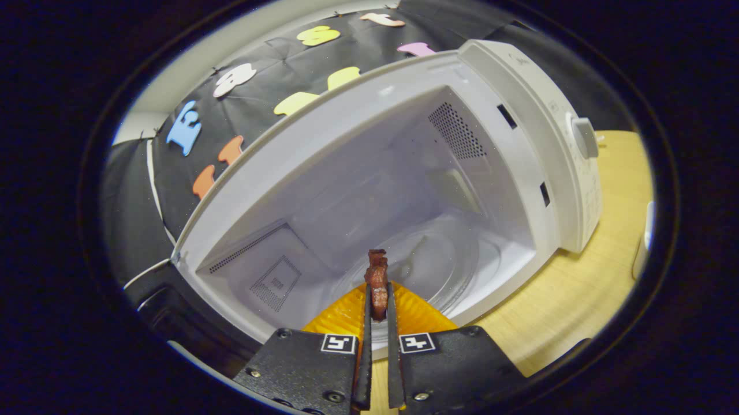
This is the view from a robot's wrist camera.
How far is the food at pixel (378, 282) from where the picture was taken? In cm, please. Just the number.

13

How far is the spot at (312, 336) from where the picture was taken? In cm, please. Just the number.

6

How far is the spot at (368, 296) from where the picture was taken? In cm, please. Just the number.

12

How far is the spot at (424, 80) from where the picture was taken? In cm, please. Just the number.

9

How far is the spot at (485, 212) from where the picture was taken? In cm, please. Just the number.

18

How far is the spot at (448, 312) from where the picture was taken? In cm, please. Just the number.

14

